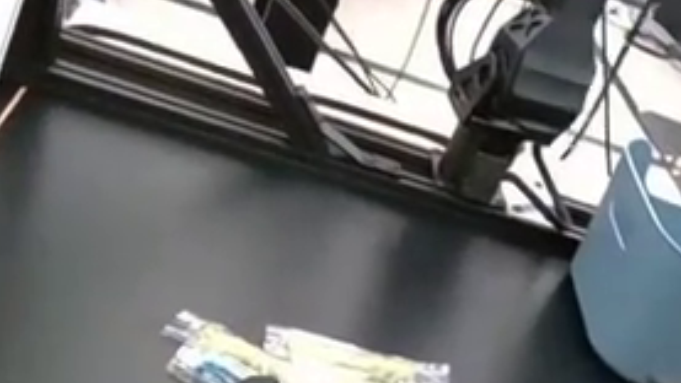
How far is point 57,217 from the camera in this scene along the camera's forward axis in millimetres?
514

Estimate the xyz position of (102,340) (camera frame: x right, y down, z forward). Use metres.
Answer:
(-0.131, 0.083, 0.442)

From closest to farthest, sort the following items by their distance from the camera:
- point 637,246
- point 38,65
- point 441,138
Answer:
point 637,246 < point 38,65 < point 441,138

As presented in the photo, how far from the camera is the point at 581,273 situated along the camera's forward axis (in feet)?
2.03

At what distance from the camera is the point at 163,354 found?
446mm

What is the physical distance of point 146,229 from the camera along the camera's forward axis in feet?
1.75

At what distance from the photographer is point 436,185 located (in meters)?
0.68

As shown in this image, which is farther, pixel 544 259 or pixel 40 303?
pixel 544 259

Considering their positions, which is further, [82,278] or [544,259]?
[544,259]

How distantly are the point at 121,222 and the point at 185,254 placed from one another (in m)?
0.05

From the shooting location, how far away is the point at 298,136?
653 mm

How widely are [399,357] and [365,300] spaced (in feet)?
0.18

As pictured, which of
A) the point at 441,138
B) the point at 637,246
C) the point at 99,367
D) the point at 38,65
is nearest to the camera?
the point at 99,367

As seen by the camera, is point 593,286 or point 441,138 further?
point 441,138

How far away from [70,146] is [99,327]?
179 mm

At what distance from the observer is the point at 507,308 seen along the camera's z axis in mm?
598

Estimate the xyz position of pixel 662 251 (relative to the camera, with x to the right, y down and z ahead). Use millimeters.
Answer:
(212, 40, 514)

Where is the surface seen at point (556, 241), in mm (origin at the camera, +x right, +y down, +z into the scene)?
(189, 44, 687)

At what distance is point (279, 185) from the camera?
63.0 cm

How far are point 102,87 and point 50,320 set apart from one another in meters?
0.24

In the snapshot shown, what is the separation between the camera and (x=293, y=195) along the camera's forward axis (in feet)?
2.06

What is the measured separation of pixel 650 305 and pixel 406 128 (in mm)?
292

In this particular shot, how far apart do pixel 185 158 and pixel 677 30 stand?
4.42 metres
